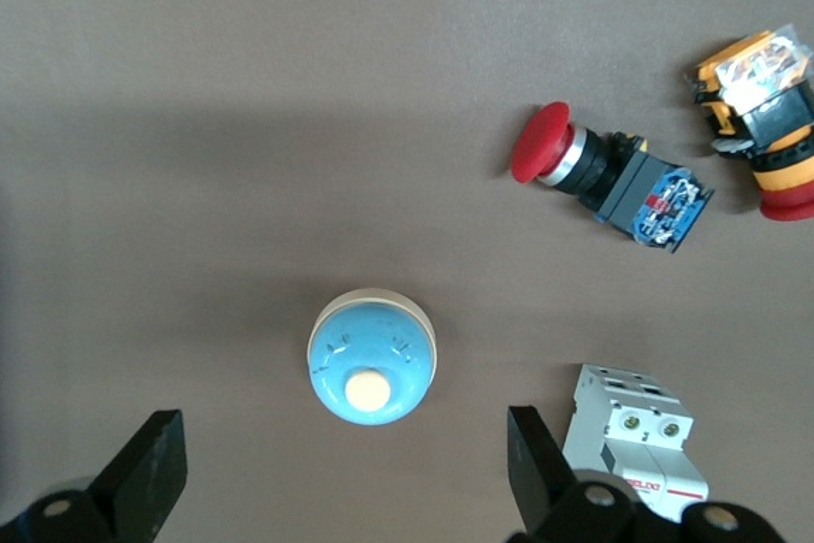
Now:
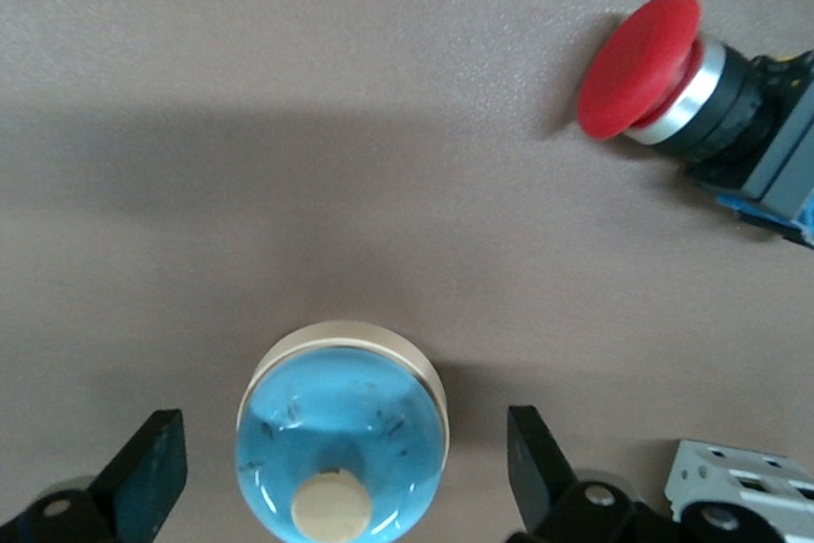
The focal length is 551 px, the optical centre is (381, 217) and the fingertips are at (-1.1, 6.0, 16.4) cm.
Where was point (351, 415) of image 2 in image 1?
[379, 340]
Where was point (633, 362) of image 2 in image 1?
[550, 313]
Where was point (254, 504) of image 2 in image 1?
[321, 391]
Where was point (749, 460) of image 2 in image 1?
[622, 374]
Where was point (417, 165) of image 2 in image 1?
[417, 193]
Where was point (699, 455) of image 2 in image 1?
[591, 372]
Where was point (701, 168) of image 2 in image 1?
[584, 198]
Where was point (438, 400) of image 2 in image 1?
[429, 334]
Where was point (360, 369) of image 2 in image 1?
[384, 315]
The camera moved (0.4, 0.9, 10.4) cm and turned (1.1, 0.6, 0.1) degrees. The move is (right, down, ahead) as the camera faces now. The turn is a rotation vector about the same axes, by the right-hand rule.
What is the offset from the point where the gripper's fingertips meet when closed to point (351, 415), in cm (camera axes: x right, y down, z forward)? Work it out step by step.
Match in image 1: (379, 340)
Lens distortion: small
Corrected for the turn = (379, 340) rotated by (-1.1, -0.6, -0.1) degrees = (373, 351)
Shift in y = 351 - 415 = -64 px
Pixels from centre = 351 - 217 = 134 px
Depth = (focal length * move down - pixels from centre * move ahead) / shift = (551 * 0.9 - 134 * 10.4) / (-64) = (495.9 - 1393.6) / (-64) = -897.7 / (-64) = 14.0 cm
Right of the camera = (x - centre x) * depth / focal length = (351 - 381) * 14.0 / 551 = -0.8 cm
Down from the camera = (y - centre y) * depth / focal length = (415 - 217) * 14.0 / 551 = 5.0 cm
Offset = (right, down, depth) - fingertips = (-0.8, 5.0, 14.0) - (-1.1, 6.0, 16.4) = (0.3, -1.0, -2.4) cm
Between the fingers? maybe
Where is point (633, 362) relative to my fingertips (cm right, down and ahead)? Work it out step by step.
Match in image 1: (550, 313)
Lens distortion: small
Corrected for the turn = (550, 313) rotated by (-1.1, -0.6, -0.1) degrees = (544, 323)
Shift in x = 544 - 633 = -89 px
Pixels from centre = 544 - 381 = 163 px
Depth = (focal length * move right - pixels from centre * move ahead) / shift = (551 * 0.4 - 163 * 10.4) / (-89) = (220.4 - 1695.2) / (-89) = -1474.8 / (-89) = 16.6 cm
Right of the camera = (x - centre x) * depth / focal length = (633 - 381) * 16.6 / 551 = 7.6 cm
Down from the camera = (y - centre y) * depth / focal length = (362 - 217) * 16.6 / 551 = 4.4 cm
Offset = (right, down, depth) - fingertips = (7.6, 4.4, 16.6) - (-1.1, 6.0, 16.4) = (8.7, -1.6, 0.2) cm
Between the fingers? no
